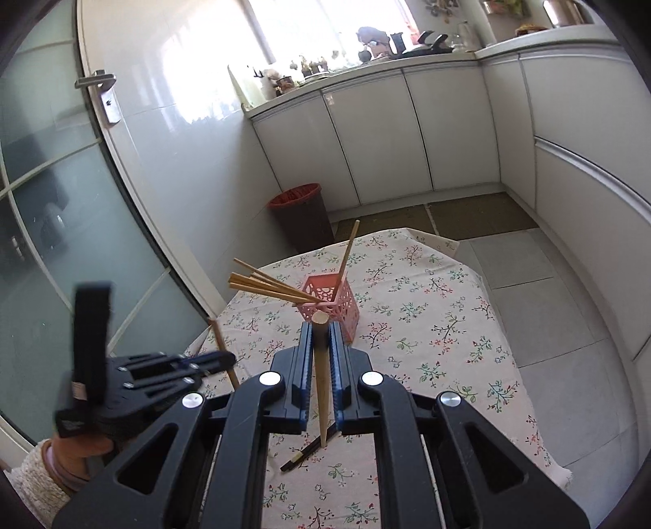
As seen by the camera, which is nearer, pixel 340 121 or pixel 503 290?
pixel 503 290

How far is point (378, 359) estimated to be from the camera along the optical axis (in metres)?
0.369

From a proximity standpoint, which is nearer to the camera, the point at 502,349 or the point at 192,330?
the point at 502,349

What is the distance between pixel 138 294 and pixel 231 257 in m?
0.488

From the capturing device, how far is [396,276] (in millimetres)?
511

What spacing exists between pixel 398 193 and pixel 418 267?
2.818ft

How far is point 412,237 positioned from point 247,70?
1.392 metres

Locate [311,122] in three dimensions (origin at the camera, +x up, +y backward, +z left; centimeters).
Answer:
(72.2, -108.5, 4.8)

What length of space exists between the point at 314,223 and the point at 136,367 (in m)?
1.052

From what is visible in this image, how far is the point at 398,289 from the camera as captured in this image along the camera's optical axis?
18.89 inches

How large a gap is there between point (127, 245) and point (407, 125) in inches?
46.82

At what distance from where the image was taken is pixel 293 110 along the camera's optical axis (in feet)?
3.478

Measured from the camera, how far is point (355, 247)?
629 millimetres

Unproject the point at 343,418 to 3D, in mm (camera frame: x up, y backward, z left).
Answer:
(-46, -66, -7)

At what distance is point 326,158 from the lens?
119.3cm

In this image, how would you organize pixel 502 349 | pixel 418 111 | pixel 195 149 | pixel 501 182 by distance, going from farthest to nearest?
pixel 501 182, pixel 418 111, pixel 195 149, pixel 502 349

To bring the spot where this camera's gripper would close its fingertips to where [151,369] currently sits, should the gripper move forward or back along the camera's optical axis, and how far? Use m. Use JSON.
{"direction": "forward", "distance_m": 0.046}

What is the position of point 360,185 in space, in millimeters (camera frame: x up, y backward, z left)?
(439, -1258, -207)

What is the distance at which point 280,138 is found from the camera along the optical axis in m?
1.166

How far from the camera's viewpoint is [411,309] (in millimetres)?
424

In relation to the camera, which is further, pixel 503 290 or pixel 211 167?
pixel 211 167

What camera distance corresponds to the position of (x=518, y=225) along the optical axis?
0.846 meters

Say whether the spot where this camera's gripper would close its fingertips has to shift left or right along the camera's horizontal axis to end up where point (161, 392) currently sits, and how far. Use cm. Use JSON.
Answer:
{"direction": "left", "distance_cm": 11.1}

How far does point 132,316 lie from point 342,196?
3.773 ft

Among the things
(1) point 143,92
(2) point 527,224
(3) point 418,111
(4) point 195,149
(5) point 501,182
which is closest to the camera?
(1) point 143,92

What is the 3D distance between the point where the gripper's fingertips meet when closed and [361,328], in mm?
322

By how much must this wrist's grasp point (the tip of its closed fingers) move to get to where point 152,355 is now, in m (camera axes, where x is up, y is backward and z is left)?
(-0.048, -0.064, 0.165)
